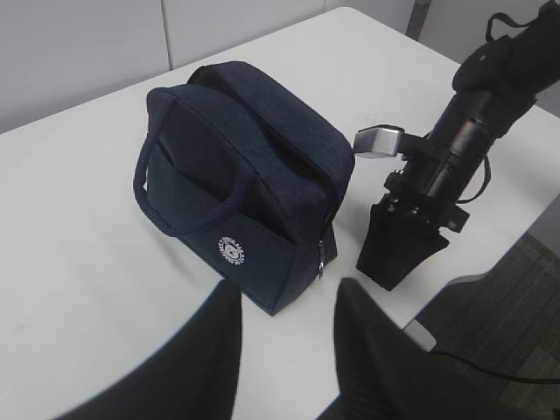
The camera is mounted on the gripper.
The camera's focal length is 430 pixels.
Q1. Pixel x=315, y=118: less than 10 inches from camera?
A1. No

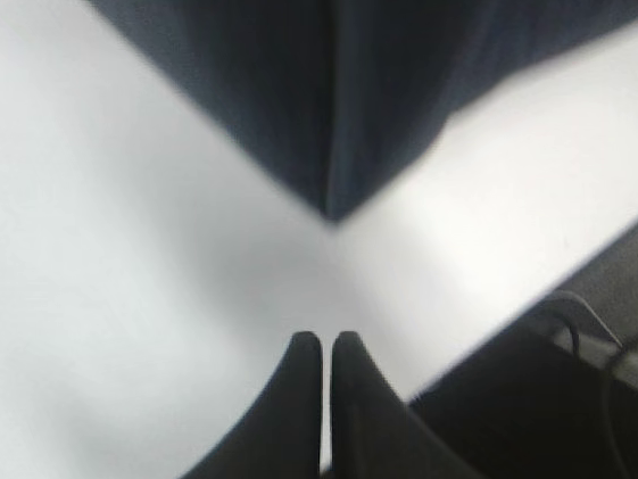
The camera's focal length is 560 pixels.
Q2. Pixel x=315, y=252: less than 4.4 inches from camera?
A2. No

